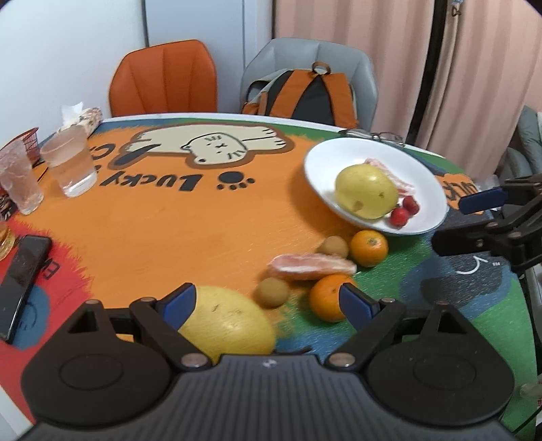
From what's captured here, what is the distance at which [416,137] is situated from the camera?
4.750ft

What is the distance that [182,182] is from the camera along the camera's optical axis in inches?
13.76

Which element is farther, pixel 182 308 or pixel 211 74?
pixel 211 74

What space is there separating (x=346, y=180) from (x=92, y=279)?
12.17 inches

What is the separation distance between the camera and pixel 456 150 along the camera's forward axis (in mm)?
1354

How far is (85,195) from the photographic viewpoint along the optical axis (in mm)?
332

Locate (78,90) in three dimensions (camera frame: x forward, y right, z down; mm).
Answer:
(629, -699, -498)

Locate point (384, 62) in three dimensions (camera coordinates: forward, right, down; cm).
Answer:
(112.5, 67.5, -94.8)

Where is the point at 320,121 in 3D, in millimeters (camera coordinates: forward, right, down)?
(669, 149, -298)

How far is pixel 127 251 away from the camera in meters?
0.261

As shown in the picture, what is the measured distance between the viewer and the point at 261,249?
0.270 metres

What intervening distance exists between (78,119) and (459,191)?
0.851 m

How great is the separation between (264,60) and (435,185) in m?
0.731

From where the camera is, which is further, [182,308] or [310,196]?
[310,196]

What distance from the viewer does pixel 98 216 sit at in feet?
0.982

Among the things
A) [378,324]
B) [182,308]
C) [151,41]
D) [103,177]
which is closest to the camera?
[378,324]

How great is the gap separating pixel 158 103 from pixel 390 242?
1071mm

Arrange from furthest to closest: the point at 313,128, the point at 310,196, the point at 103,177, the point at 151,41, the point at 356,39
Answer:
the point at 356,39, the point at 151,41, the point at 313,128, the point at 103,177, the point at 310,196

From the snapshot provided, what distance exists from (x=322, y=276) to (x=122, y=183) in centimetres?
33.1

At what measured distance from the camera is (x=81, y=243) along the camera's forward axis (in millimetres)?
265

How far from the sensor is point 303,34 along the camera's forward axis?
1.142 meters

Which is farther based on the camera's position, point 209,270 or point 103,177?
point 103,177

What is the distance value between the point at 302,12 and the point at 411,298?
1524mm
